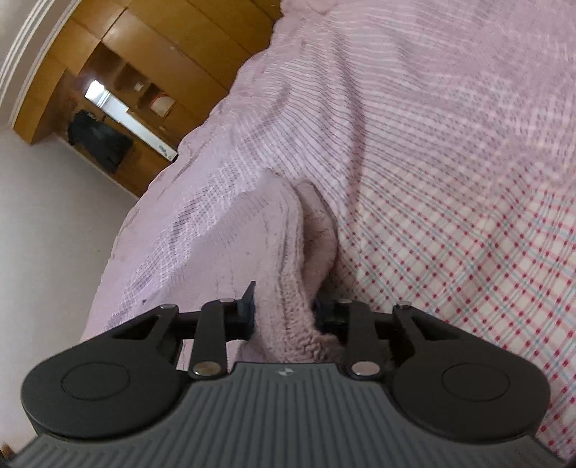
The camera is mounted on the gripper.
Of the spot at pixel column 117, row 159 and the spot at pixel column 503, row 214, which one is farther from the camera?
The spot at pixel column 117, row 159
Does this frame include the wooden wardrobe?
Yes
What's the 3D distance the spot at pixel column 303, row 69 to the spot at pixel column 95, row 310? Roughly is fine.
3 feet
